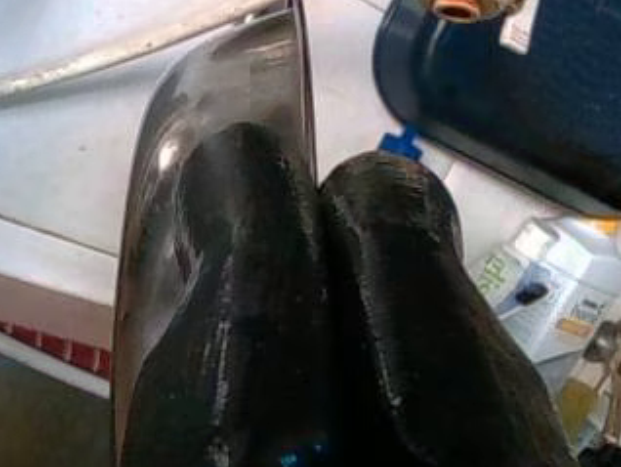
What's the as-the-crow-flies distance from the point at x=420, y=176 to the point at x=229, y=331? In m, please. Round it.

Straight line: 0.04 m.

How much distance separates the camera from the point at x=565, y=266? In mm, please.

That's 639 mm.

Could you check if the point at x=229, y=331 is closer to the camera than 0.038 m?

no

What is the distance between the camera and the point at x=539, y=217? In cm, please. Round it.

Roughly 67 cm.

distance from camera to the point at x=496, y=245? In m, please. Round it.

The point at x=496, y=245 sits about 0.69 m away.

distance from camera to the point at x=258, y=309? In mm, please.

Maybe 64 mm.

